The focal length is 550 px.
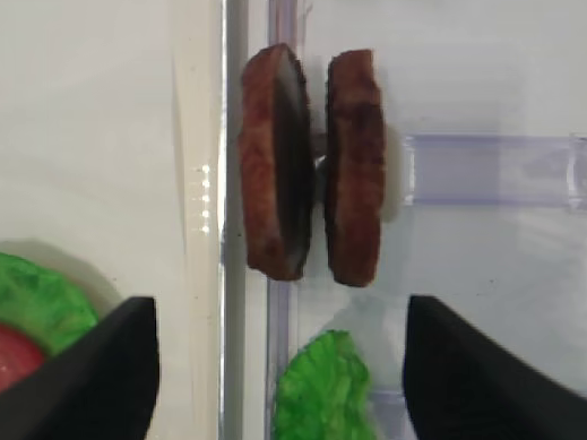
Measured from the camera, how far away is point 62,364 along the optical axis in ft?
0.287

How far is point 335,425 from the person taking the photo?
243 millimetres

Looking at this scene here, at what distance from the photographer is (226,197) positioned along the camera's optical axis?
0.881ft

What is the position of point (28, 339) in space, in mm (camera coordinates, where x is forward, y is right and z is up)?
(248, -119, -54)

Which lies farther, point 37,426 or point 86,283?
point 86,283

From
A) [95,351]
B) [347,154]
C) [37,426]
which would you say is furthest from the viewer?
[347,154]

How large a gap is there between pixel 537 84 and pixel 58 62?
0.227m

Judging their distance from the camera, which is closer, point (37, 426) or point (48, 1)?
point (37, 426)

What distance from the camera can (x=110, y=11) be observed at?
0.852ft

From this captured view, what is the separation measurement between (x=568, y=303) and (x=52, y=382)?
10.12 inches

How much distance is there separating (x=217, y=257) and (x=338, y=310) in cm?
6.5

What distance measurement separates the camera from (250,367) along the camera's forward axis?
0.909 feet

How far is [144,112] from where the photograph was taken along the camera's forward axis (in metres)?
0.264

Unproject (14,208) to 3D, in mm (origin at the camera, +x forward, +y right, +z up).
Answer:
(269, -136, 6)

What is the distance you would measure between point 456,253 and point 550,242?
4.5 centimetres

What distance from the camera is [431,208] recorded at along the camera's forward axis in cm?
26.9

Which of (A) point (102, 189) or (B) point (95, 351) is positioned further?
(A) point (102, 189)

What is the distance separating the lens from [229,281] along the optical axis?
10.73 inches

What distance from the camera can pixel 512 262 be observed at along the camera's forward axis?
27.2cm

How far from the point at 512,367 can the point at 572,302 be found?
212 mm

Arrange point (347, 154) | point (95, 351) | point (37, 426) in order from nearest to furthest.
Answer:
point (37, 426), point (95, 351), point (347, 154)

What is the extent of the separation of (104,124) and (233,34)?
0.247ft

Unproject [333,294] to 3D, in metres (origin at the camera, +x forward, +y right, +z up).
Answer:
(0.273, 0.020, -0.037)
